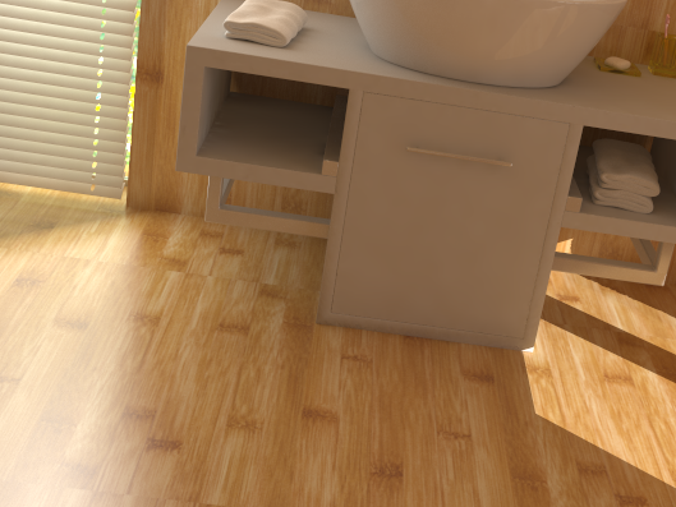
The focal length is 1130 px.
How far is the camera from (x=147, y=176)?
9.52 ft

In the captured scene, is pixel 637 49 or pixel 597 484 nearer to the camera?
pixel 597 484

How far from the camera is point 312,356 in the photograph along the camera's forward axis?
235 centimetres

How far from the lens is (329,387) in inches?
88.5

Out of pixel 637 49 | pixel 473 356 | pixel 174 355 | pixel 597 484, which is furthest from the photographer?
pixel 637 49

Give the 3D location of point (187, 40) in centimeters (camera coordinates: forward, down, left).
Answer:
(276, -51, 36)

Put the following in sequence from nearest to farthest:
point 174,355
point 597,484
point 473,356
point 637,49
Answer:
point 597,484 → point 174,355 → point 473,356 → point 637,49

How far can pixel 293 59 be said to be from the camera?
2.27 m

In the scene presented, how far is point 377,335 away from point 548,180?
0.50m

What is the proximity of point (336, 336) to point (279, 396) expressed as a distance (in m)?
0.29

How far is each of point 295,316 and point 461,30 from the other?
731mm

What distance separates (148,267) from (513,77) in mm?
940

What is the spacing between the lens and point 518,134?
229 cm

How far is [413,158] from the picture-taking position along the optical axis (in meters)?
2.32

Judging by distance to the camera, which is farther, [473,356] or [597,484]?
[473,356]

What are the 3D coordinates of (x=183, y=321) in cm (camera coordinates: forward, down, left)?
(242, 14, 32)

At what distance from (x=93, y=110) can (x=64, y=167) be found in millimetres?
168

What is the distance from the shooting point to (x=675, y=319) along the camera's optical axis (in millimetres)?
2741

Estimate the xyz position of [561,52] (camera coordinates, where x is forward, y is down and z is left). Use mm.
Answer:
(2271, -410, -455)

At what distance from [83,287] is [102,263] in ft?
0.43

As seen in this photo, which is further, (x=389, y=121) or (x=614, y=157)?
(x=614, y=157)

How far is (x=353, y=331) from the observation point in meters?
2.47

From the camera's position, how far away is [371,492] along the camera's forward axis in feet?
6.40
